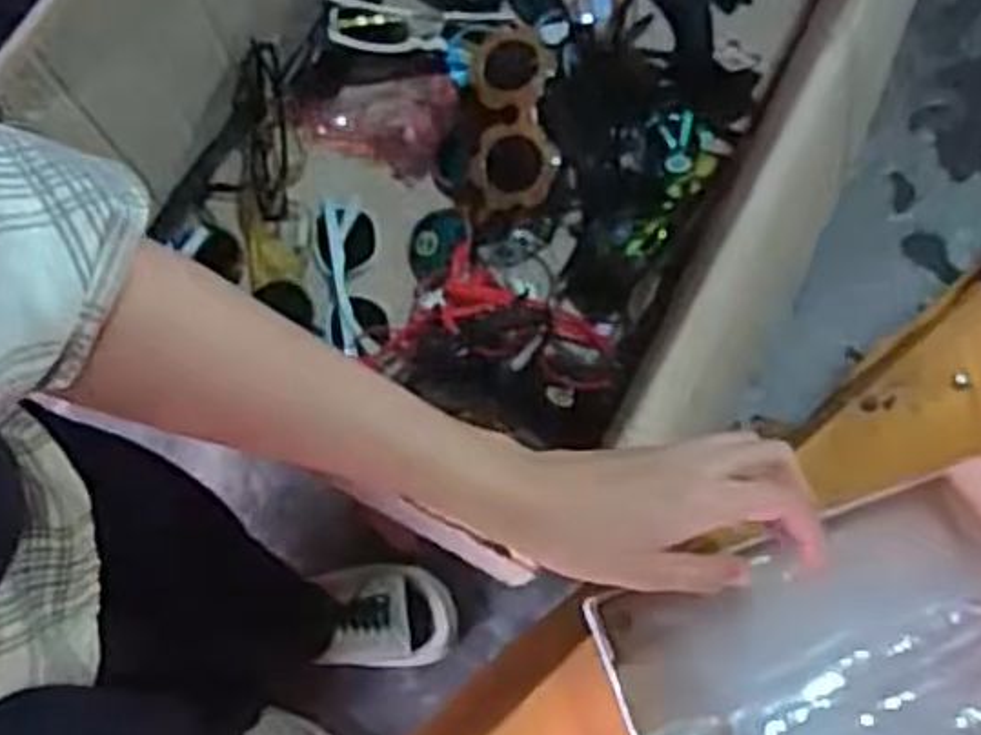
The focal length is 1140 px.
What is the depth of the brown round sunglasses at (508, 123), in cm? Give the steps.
Opposite edges: (509, 28), (508, 218)
True span: about 13.2 cm
Span in the image = sqrt((509 - 508)^2 + (218 - 28)^2) = 190 px
Depth = focal length * true span / span in the image = 1140 * 13.2 / 190 = 79.2 cm
